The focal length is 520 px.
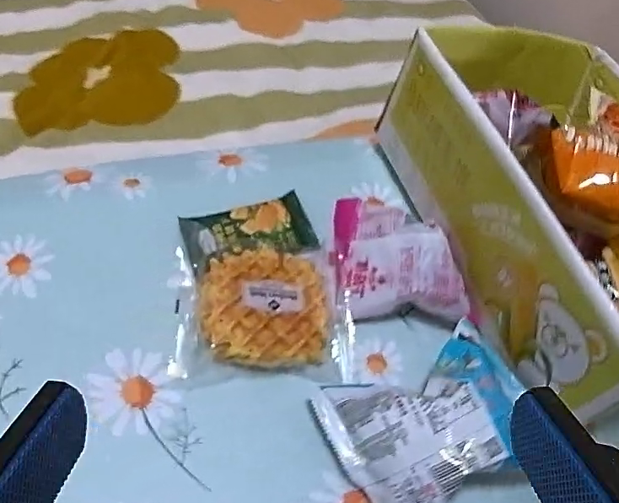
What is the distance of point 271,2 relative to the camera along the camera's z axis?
929 mm

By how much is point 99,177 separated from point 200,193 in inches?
3.41

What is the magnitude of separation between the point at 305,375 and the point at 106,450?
0.136 meters

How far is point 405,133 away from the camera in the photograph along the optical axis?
417mm

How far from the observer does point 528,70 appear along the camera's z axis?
1.512 feet

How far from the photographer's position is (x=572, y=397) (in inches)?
11.19

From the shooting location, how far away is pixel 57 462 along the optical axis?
0.089 metres

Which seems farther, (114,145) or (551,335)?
(114,145)

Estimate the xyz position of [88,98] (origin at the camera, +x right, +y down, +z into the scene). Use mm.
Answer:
(-323, -223, 689)

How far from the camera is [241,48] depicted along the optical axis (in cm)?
82.9

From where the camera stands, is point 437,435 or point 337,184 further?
point 337,184

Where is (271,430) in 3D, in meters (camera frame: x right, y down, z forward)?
(-0.023, 0.111, 0.309)

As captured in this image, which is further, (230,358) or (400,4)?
(400,4)

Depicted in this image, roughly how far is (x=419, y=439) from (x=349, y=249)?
0.518ft

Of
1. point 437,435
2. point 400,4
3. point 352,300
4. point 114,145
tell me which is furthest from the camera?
point 400,4

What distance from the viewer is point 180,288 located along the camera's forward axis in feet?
1.154

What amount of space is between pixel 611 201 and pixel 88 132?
62.2cm

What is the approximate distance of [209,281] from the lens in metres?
0.335

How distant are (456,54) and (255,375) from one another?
0.298m

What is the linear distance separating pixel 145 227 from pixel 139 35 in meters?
0.565

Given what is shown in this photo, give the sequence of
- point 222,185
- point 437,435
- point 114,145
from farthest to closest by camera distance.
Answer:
point 114,145 > point 222,185 > point 437,435

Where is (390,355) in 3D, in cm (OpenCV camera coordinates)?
(5.7, 7.3, 35.6)

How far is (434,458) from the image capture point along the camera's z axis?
0.262 m
